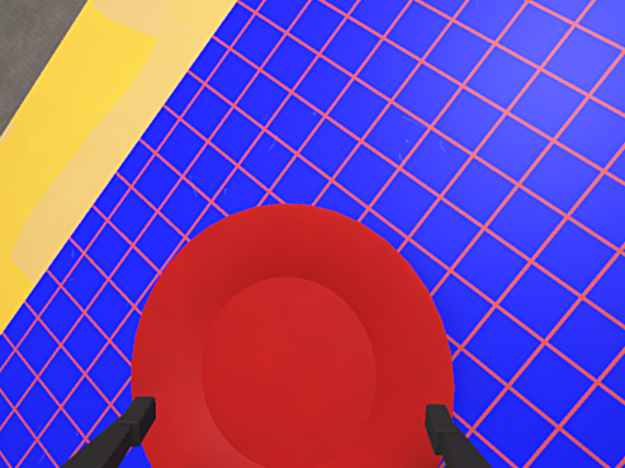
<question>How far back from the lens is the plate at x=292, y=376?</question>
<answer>About 257 mm</answer>
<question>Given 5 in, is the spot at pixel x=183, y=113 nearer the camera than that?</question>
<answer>No</answer>
